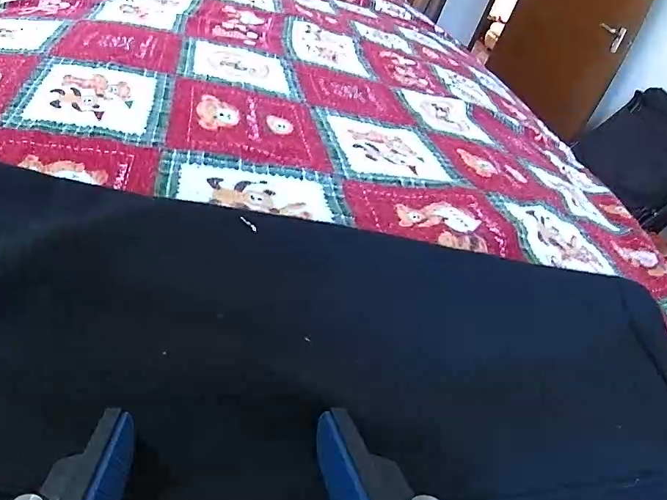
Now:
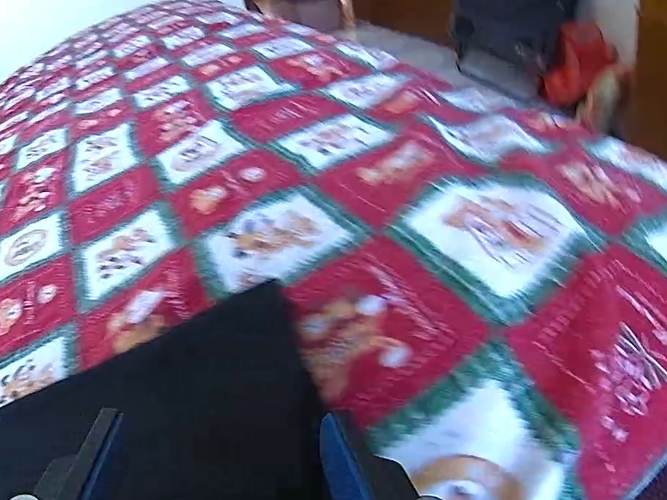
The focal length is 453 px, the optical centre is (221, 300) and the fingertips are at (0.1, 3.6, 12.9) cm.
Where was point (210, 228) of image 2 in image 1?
[496, 192]
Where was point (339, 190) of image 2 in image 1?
[604, 246]
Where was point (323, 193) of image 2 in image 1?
[592, 239]
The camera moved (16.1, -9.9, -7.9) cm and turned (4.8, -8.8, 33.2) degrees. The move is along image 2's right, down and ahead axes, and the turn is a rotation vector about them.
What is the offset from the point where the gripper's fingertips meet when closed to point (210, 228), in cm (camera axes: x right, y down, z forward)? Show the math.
Same point in image 1: (496, 192)
Lens distortion: too large to triangulate
Depth ~ 31.2 cm
Right of the camera = (x - centre x) * depth / focal length = (210 - 221) * 31.2 / 453 = -0.8 cm
Down from the camera = (y - centre y) * depth / focal length = (228 - 300) * 31.2 / 453 = -5.0 cm
Offset = (right, down, depth) - fingertips = (-0.8, -5.0, 31.2) - (0.1, 3.6, 12.9) = (-0.9, -8.6, 18.3) cm
If I closed now, would that point be between the fingertips? no
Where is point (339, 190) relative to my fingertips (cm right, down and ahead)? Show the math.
Same point in image 1: (604, 246)
Lens distortion: too large to triangulate
Depth ~ 27.8 cm
Right of the camera ~ 7.5 cm
Down from the camera ~ -7.0 cm
Offset = (right, down, depth) - fingertips = (7.5, -7.0, 27.8) - (0.1, 3.6, 12.9) = (7.4, -10.6, 14.9) cm
If I closed now, would that point be between the fingertips? no
